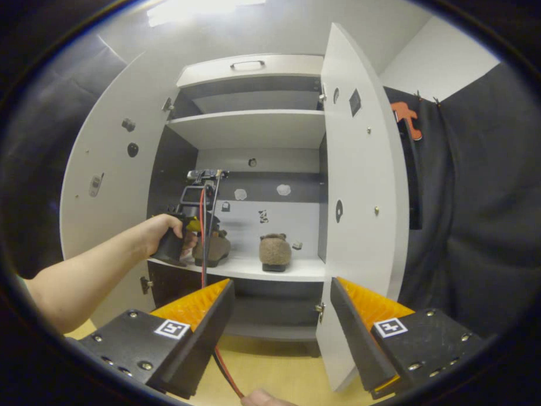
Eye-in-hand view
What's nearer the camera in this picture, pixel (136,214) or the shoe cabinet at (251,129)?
pixel (136,214)

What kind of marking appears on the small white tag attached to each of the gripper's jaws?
A black-and-white square marker pattern

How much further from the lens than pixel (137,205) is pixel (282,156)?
302 millimeters more distance.

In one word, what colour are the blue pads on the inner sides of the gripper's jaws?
Orange

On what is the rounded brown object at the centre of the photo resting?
A white cabinet shelf

